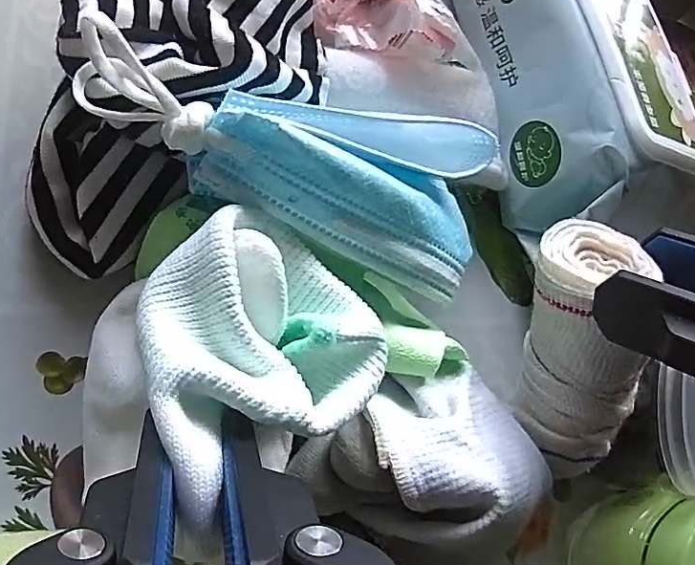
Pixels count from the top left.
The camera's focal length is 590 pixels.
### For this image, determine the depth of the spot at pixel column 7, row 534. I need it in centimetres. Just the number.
11.9

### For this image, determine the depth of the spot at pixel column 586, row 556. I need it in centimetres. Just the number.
20.5

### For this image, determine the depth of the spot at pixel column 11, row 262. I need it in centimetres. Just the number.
14.4

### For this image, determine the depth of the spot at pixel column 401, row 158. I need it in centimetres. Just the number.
14.8

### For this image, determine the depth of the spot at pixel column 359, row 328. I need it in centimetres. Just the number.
13.0

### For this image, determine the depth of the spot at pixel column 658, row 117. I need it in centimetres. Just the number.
18.9

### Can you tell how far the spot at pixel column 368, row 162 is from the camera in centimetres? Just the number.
14.0

